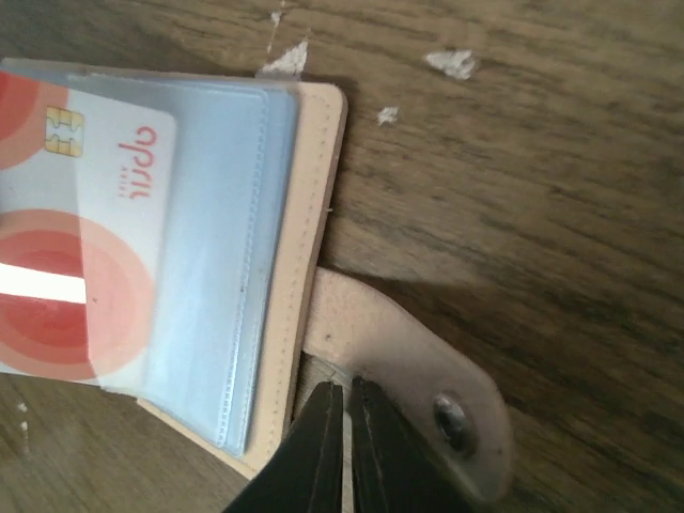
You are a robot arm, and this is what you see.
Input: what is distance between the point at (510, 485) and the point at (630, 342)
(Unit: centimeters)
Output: Roughly 3.7 centimeters.
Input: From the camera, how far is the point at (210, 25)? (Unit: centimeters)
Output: 11.4 centimeters, roughly.
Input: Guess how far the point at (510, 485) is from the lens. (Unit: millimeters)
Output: Estimated at 83 millimeters.
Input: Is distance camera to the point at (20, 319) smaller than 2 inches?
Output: Nope
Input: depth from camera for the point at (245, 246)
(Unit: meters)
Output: Estimated at 0.104 meters.
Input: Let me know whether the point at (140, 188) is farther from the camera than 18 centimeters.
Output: Nope
